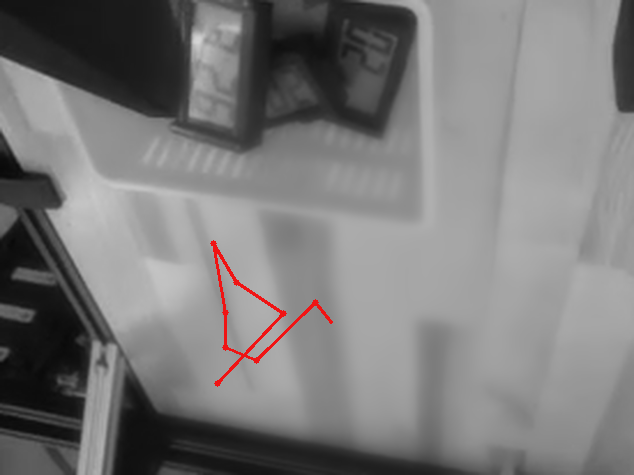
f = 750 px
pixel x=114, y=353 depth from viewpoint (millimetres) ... 621
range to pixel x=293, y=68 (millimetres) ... 304
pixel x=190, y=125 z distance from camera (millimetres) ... 315
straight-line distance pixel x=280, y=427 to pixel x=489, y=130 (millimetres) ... 402
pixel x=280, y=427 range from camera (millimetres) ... 661
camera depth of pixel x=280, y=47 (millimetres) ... 306
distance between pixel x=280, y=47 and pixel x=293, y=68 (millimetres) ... 10
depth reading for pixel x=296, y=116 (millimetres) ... 320
